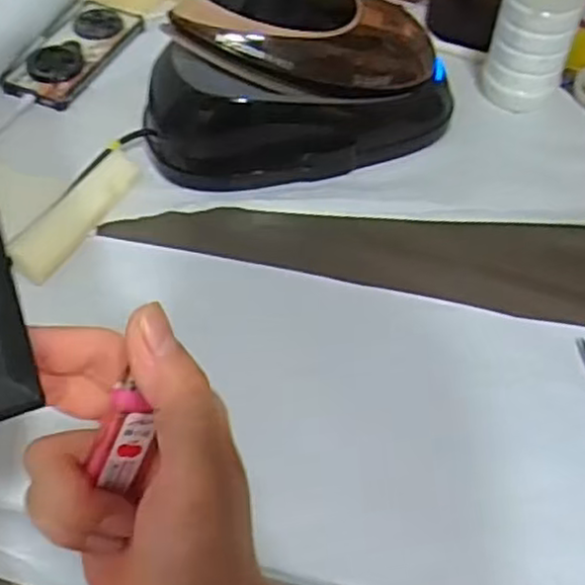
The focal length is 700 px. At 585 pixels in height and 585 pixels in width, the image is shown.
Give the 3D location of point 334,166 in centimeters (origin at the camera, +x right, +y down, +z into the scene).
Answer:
(4.1, -11.9, 68.5)

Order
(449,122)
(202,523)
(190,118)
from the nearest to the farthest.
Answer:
(202,523), (190,118), (449,122)

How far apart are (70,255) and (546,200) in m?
0.44

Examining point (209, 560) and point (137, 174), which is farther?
point (137, 174)

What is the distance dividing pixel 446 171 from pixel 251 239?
204mm

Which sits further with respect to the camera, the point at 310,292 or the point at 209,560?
the point at 310,292

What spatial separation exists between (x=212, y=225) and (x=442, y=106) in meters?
0.26

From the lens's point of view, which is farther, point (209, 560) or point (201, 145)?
point (201, 145)

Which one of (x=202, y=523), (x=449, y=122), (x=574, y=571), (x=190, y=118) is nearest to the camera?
(x=202, y=523)

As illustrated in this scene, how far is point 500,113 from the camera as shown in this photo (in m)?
0.75

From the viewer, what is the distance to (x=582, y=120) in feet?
2.41

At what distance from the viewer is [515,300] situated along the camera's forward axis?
26.05 inches

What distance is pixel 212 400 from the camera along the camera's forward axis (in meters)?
0.22

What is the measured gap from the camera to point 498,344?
0.56 m

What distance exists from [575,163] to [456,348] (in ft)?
0.89

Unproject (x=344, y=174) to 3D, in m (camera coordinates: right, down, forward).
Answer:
(0.051, -0.112, 0.692)

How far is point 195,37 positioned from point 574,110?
0.40 m

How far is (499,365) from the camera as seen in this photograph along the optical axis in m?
0.56

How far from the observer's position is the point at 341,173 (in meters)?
0.69

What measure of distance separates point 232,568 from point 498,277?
1.635 ft

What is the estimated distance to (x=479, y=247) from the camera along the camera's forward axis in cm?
67.0

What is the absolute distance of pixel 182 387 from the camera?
0.21 metres

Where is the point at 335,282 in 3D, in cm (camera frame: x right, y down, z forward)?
(3.7, -0.8, 59.9)
